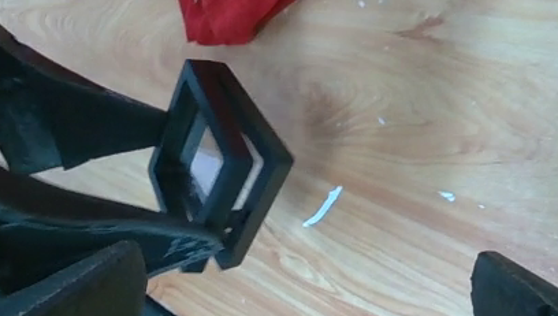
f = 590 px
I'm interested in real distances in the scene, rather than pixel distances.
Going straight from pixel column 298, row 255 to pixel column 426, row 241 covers 7.9 cm.
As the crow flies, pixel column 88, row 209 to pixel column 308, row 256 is 13.0 cm.
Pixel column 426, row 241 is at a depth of 25.1 cm.
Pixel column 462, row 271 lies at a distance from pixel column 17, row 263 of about 16.9 cm.
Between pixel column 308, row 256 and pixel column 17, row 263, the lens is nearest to pixel column 17, row 263.
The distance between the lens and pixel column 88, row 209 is 20.5 cm.
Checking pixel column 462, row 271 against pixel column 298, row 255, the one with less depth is pixel column 462, row 271.
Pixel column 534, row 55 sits 21.3 cm from the camera.
